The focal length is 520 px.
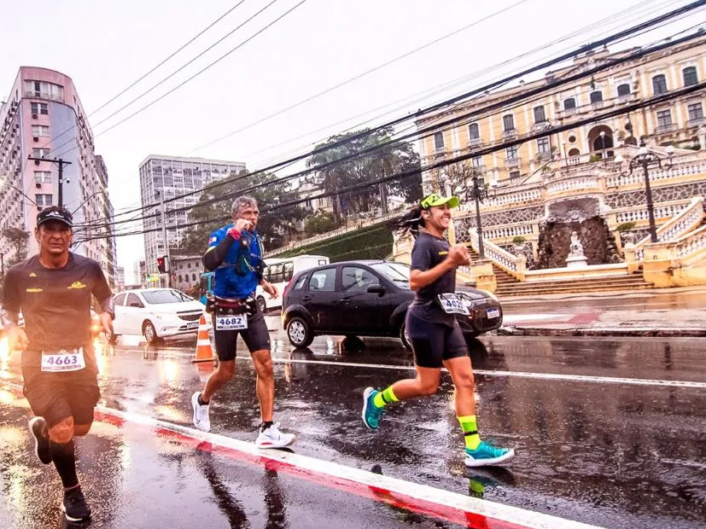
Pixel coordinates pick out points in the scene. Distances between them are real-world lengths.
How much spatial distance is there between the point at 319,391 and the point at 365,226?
46.3 meters

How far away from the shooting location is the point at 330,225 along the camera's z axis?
65065 mm

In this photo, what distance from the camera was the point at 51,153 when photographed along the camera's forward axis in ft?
185

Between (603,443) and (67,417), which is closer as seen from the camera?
(67,417)

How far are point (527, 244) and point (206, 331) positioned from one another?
26.3 m

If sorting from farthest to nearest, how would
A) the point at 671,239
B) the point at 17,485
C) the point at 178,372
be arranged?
the point at 671,239 → the point at 178,372 → the point at 17,485

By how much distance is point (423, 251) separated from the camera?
378 centimetres

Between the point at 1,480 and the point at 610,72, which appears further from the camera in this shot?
the point at 610,72

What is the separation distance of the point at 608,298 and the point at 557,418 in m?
15.9

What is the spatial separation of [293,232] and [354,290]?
218 ft

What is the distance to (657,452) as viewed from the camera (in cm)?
373

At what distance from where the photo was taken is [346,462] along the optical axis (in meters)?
3.74

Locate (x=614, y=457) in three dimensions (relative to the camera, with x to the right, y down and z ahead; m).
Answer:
(1.70, 1.27, 3.66)

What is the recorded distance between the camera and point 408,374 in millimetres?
6890

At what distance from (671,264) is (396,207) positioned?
36.6m

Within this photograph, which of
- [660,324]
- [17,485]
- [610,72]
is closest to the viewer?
[17,485]

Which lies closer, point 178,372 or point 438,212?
point 438,212

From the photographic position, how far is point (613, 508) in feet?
9.51

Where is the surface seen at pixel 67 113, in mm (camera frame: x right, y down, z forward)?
(-34750, -18392, 60166)

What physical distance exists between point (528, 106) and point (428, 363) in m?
61.0

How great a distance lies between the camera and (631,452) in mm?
3755

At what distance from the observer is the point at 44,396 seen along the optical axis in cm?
301

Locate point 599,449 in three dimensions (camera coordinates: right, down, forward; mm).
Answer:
(1680, 1274, 3829)
